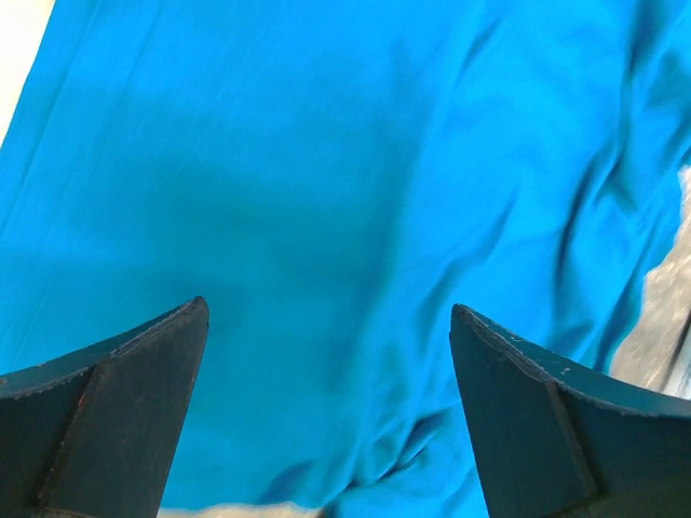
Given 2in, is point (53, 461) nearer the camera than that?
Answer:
no
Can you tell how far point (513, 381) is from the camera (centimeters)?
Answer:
9.3cm
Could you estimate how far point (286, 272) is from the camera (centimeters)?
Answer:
21.8cm
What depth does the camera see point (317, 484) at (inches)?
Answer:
10.1in
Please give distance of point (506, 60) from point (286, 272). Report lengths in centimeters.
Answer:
18.6cm
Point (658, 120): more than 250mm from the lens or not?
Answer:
yes
